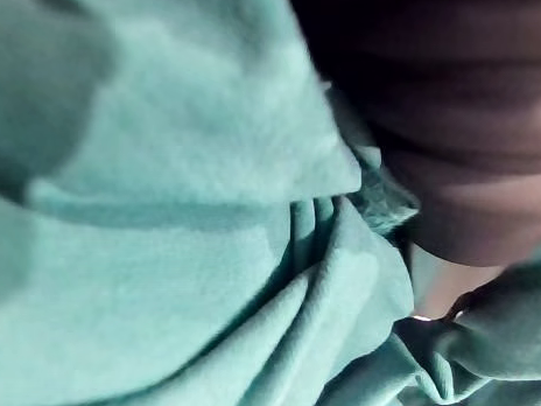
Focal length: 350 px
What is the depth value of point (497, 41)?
0.047 metres.

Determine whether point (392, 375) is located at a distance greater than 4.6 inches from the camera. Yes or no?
No.

